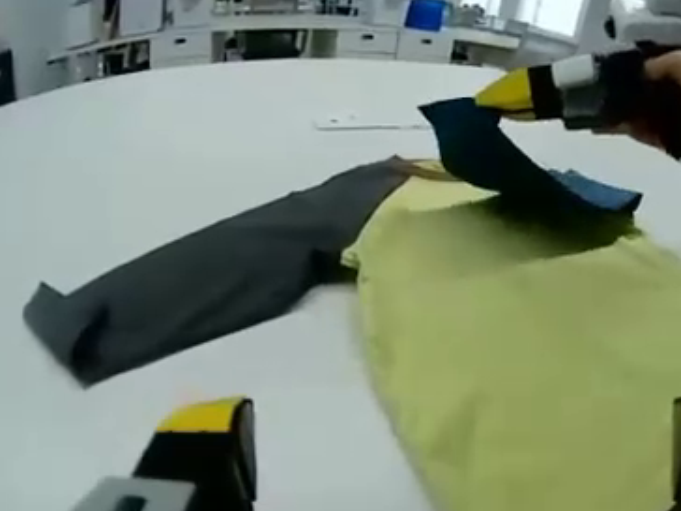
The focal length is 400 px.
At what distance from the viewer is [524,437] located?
7.39 inches

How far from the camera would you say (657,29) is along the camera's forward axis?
0.597 ft

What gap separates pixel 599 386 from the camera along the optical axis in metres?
0.208

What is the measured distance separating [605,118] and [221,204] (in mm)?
352

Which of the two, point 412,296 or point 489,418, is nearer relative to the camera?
point 489,418

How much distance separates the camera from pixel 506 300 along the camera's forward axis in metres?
0.279

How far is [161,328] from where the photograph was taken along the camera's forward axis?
0.255 metres

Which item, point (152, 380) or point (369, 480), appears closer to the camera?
point (369, 480)

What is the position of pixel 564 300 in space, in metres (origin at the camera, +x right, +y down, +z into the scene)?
(0.175, 0.038, 0.276)

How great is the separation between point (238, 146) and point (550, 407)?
469 millimetres

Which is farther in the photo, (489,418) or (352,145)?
(352,145)

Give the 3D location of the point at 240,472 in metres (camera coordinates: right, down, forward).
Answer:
(-0.029, 0.054, 0.088)

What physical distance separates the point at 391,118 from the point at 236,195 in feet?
1.089

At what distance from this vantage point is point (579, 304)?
271mm

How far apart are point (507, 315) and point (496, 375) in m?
0.058

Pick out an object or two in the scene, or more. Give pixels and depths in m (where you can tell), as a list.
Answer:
- broad white table [49,208]
- soft knit garment [534,341]: 0.244 m
- blue sleeve [496,156]: 0.318 m

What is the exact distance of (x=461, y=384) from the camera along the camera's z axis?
0.221m

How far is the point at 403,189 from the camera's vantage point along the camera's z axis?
413 mm
